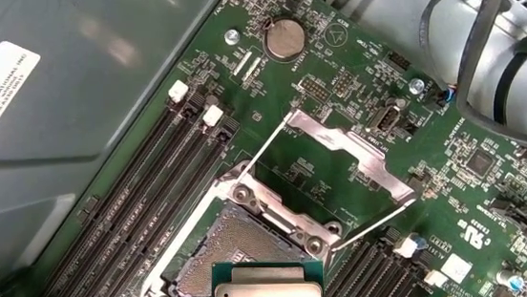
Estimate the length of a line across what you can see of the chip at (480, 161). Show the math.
Actual size ≈ 1.3 cm
Opposite edges: (473, 173), (486, 153)
Size in the image = √((486 − 473)² + (173 − 153)²) = 24 px
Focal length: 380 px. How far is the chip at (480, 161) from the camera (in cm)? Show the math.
Depth = focal length × actual size / size in the image = 380 × 1.3 / 24 = 20.6 cm
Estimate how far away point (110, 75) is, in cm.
14.4
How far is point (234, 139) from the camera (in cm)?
20.0
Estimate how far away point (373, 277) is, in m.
0.195
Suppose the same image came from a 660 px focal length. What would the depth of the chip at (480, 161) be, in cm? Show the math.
Depth = focal length × actual size / size in the image = 660 × 1.3 / 24 = 35.8 cm
